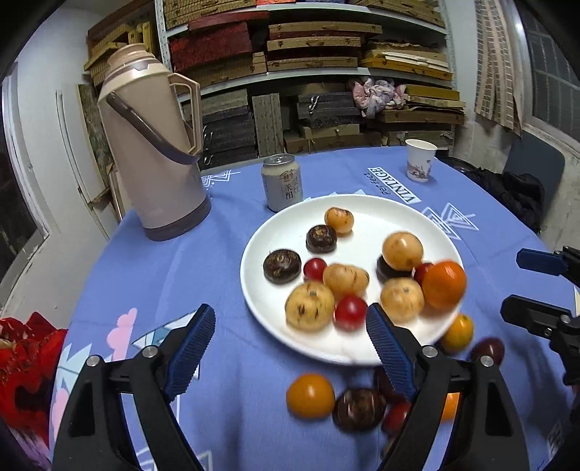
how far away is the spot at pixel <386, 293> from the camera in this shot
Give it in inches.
7.5 in
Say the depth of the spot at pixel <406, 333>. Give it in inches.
3.3 in
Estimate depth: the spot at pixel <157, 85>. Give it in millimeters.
241 mm
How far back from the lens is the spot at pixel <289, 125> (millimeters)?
1509 mm
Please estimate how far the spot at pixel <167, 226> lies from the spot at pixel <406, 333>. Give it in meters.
0.406 m
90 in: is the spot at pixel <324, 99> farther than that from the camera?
no
